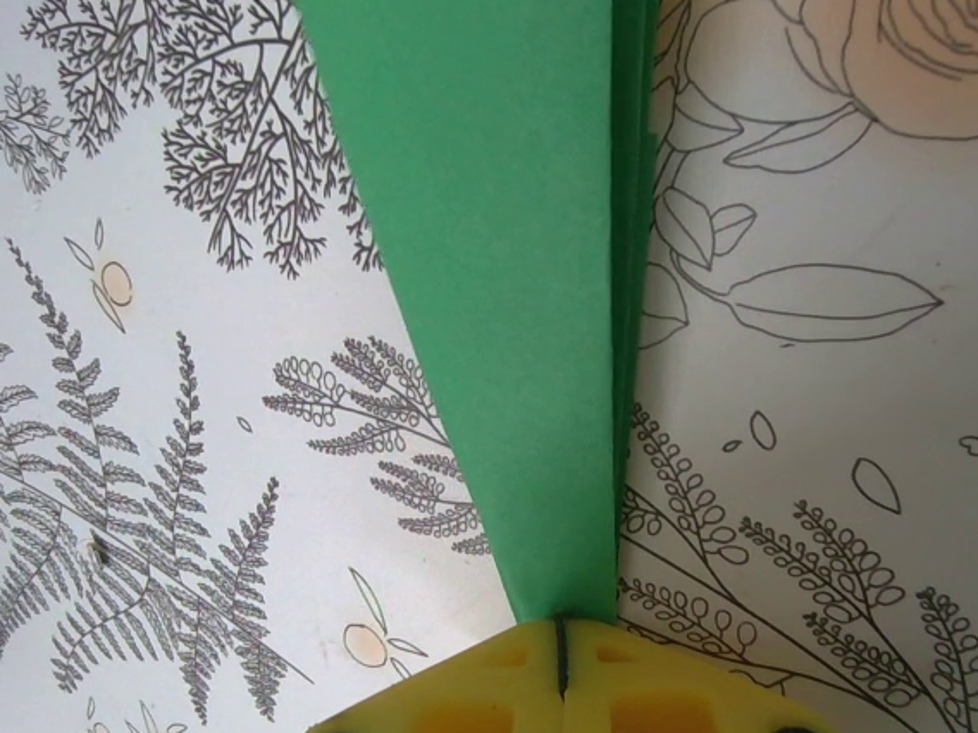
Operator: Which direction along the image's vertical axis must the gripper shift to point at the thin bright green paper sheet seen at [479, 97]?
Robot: Up.
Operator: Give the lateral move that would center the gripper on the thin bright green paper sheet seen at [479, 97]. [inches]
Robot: Left: 0.4 inches.
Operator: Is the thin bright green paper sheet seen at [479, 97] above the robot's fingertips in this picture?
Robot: Yes.
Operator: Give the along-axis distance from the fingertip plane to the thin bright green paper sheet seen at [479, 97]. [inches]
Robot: About 0.4 inches.
